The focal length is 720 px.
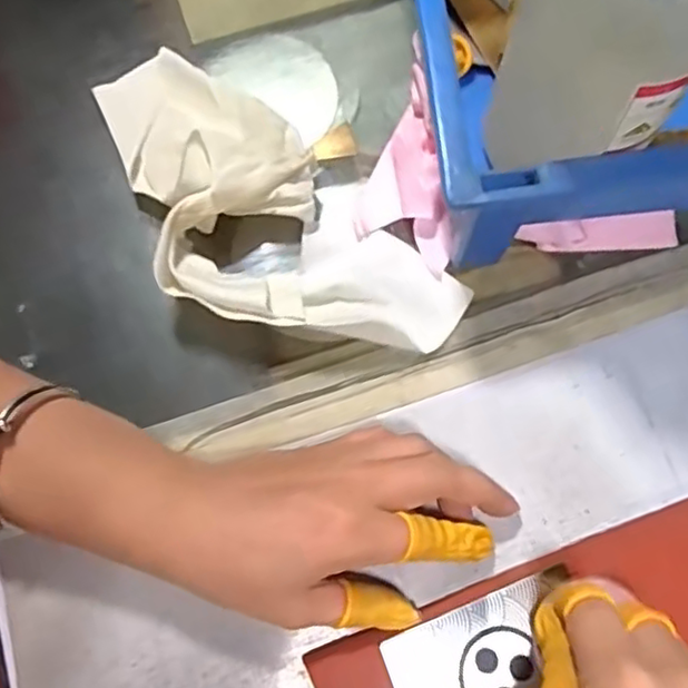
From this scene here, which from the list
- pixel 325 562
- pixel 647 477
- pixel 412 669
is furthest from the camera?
pixel 647 477

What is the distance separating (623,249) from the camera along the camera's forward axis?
14.20 inches

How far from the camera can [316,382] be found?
0.34m

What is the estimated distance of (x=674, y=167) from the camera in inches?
11.29

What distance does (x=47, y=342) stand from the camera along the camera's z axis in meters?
0.36

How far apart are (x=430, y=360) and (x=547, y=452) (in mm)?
69

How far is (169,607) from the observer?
0.32m

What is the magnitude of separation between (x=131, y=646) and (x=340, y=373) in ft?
0.49

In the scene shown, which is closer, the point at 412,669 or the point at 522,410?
the point at 412,669

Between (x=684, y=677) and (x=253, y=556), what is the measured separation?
0.15 m

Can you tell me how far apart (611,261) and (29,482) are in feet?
0.95

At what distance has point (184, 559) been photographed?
0.908ft

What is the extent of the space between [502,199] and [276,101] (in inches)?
6.48

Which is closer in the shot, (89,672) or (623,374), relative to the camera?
(89,672)

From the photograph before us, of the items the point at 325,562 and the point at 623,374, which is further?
the point at 623,374

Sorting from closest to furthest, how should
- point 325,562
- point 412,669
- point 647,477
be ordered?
1. point 325,562
2. point 412,669
3. point 647,477

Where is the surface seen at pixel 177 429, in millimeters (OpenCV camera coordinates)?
(-77, 40, 336)

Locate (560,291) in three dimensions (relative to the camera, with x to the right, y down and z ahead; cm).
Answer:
(10.8, -2.6, 35.9)

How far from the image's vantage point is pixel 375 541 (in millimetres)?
274

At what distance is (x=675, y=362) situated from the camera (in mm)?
349

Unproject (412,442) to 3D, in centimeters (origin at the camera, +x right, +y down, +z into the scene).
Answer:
(2.9, 4.1, 30.4)

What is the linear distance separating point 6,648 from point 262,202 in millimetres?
228

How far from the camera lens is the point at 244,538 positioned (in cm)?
27.5
